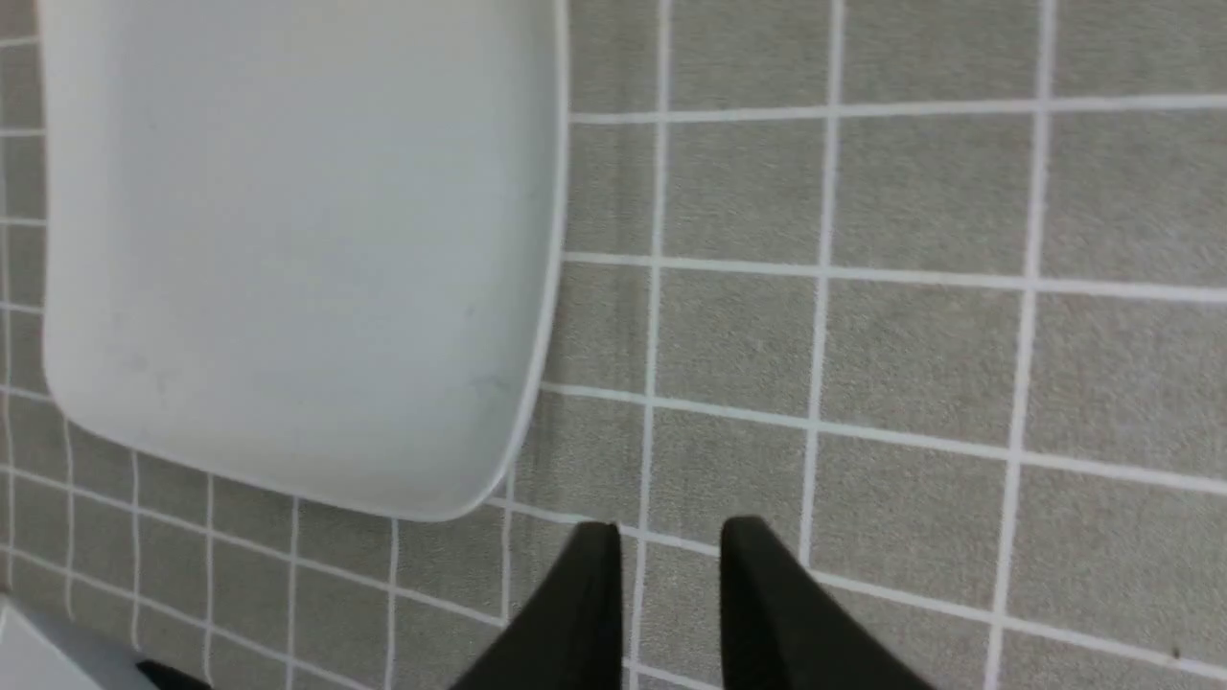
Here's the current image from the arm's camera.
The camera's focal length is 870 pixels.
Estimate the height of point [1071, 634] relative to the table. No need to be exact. 0 centimeters
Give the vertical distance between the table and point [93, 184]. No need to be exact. 2 centimeters
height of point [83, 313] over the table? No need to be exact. 2 centimeters
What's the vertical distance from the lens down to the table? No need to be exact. 22 centimeters
